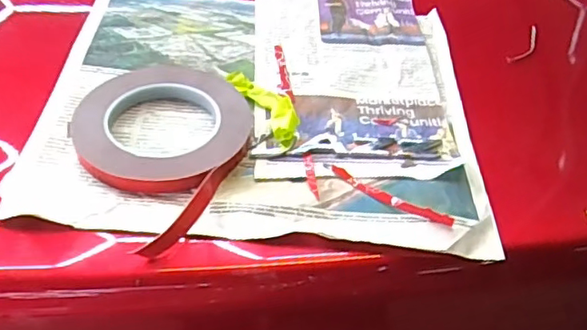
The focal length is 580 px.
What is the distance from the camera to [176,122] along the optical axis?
1.433 ft

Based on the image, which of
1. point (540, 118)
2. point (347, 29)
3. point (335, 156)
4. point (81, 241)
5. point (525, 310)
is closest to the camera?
point (81, 241)

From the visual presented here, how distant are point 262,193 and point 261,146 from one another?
0.049m

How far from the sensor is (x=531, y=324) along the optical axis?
44.82 inches

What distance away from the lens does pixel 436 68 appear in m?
0.509

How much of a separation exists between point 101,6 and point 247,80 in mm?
170

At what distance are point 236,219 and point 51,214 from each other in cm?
11.3

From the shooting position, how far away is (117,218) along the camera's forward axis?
1.190 feet

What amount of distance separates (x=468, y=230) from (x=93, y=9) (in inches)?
14.77

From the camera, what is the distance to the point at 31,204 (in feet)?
1.183

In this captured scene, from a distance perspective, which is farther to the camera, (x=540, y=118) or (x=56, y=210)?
(x=540, y=118)

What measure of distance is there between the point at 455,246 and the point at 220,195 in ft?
0.503

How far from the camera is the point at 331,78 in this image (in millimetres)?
488

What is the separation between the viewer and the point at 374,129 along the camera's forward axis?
1.477 ft

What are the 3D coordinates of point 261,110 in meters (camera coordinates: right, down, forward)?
(-0.025, -0.042, 0.452)

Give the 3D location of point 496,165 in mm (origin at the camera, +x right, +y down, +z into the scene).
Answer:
(635, 1, 1822)

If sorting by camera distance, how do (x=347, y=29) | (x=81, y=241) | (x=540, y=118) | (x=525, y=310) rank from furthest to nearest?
(x=540, y=118), (x=525, y=310), (x=347, y=29), (x=81, y=241)

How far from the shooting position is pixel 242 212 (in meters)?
0.371

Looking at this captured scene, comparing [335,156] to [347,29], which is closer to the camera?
[335,156]

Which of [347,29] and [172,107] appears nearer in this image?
[172,107]

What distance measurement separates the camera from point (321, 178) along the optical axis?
39.9 centimetres

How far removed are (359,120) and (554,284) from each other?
2.422 ft

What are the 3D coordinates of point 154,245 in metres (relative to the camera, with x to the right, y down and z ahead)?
(-0.082, 0.047, 0.342)
